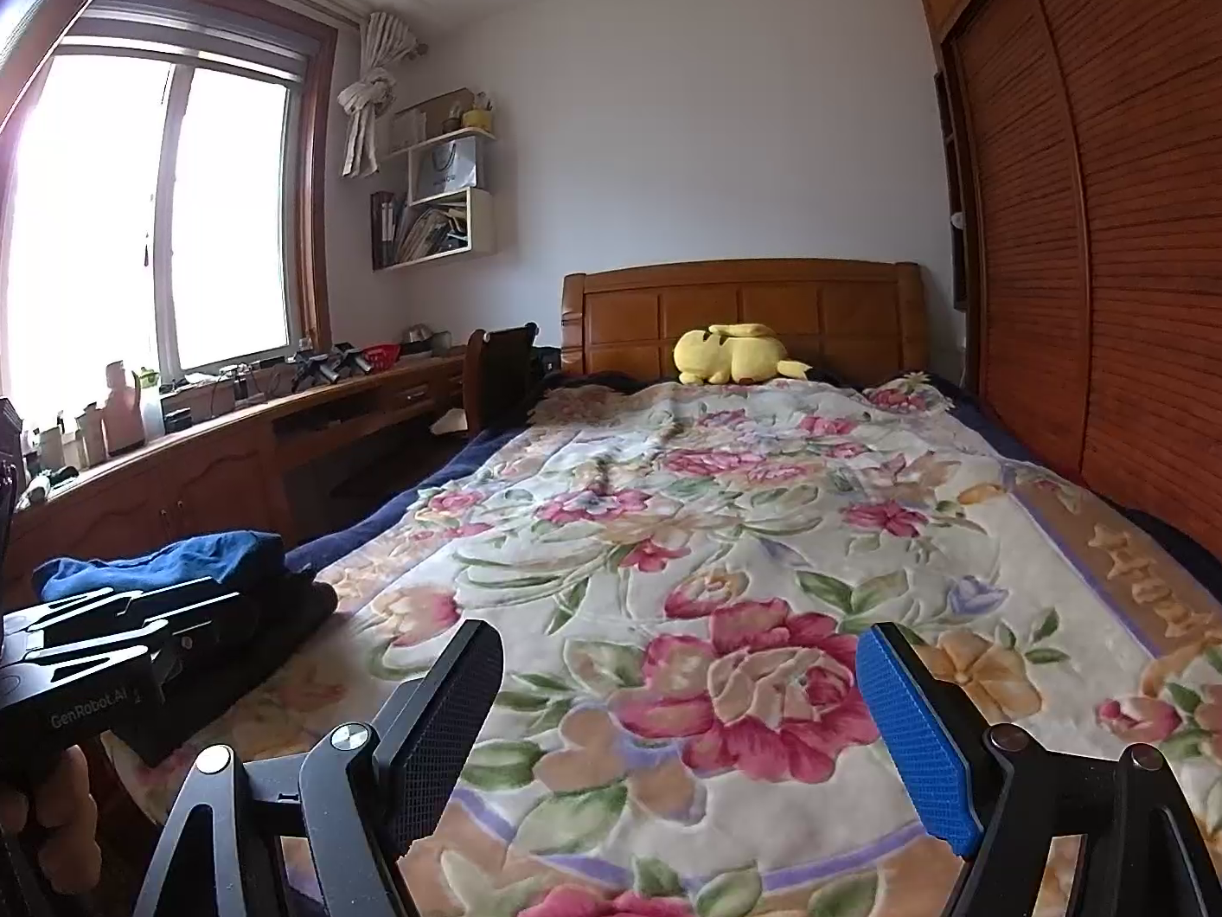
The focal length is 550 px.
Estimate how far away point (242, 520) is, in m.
0.994
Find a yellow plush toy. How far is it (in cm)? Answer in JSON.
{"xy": [738, 352], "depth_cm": 173.3}
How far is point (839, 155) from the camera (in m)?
1.746
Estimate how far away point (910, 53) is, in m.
1.573
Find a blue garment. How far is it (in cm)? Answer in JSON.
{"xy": [262, 563], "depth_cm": 41.8}
